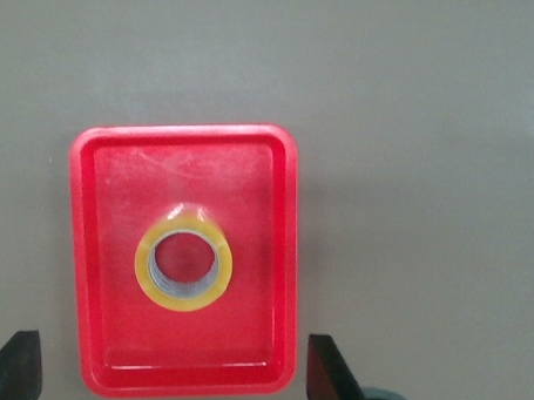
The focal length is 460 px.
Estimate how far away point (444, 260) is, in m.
0.578
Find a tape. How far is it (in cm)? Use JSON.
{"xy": [177, 296], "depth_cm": 52.9}
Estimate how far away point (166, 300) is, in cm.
52.6
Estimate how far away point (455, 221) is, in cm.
57.3
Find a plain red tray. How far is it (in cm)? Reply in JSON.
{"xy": [143, 348], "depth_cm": 58.2}
